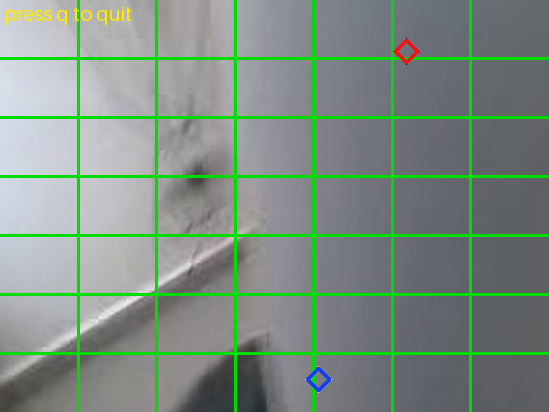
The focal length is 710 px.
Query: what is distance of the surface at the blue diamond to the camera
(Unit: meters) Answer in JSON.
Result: {"answer_m": 0.056}
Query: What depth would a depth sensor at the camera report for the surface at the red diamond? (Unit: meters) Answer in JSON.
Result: {"answer_m": 0.053}
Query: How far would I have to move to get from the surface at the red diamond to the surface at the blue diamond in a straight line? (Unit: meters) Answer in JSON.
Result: {"answer_m": 0.026}
